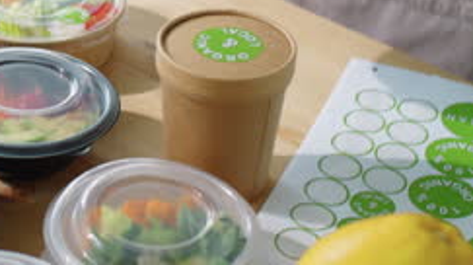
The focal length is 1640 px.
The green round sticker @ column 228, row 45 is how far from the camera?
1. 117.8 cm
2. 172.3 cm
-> 1
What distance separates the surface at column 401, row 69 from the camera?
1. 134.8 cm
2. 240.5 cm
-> 1
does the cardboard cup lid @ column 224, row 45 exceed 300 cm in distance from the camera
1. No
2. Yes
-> 1
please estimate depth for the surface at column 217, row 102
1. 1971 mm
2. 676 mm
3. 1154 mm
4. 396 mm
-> 3
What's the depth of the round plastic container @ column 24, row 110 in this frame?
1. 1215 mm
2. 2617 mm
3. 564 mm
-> 1
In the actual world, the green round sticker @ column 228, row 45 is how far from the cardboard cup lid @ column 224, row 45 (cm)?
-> 0.3 cm.
